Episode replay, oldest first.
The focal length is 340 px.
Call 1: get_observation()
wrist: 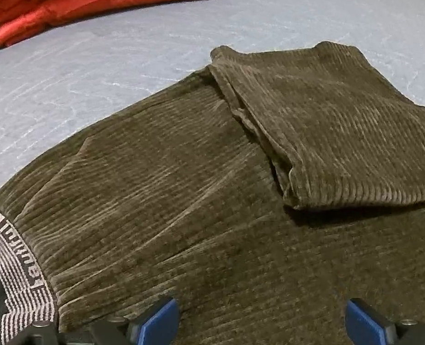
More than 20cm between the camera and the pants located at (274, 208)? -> Yes
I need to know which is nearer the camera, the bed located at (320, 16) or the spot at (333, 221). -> The spot at (333, 221)
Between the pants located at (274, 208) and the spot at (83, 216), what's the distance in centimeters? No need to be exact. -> 15cm
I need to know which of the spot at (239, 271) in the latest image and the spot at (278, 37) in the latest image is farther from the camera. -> The spot at (278, 37) in the latest image
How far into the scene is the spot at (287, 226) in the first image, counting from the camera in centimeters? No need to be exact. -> 25cm
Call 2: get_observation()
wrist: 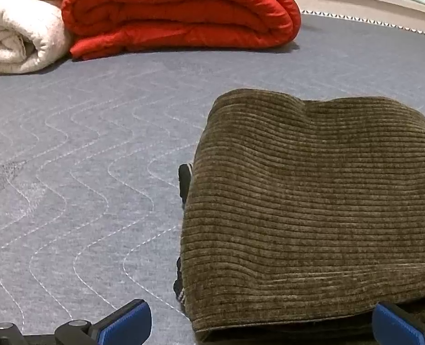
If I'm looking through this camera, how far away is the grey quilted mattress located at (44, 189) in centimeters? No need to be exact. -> 40cm
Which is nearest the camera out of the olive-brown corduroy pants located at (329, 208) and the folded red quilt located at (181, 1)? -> The olive-brown corduroy pants
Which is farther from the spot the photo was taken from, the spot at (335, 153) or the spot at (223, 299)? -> The spot at (335, 153)
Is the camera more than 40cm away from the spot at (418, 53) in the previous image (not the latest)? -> Yes
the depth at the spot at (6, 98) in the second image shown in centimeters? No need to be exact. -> 67cm
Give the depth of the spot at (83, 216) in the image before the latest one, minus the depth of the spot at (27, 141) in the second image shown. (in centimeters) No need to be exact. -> -24cm
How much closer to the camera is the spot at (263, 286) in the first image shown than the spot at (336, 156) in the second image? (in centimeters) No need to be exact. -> 9cm
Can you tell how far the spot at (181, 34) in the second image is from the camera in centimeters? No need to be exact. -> 79cm
